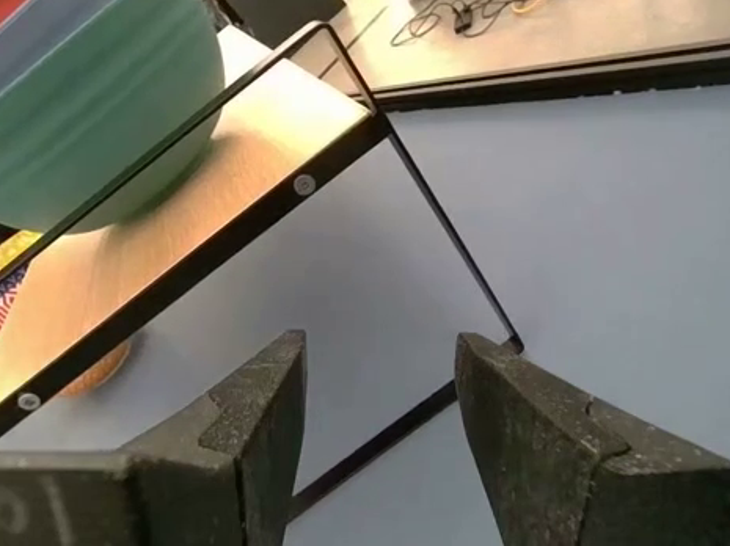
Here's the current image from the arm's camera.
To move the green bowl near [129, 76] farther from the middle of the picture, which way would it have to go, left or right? left
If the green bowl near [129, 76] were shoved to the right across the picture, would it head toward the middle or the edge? the middle
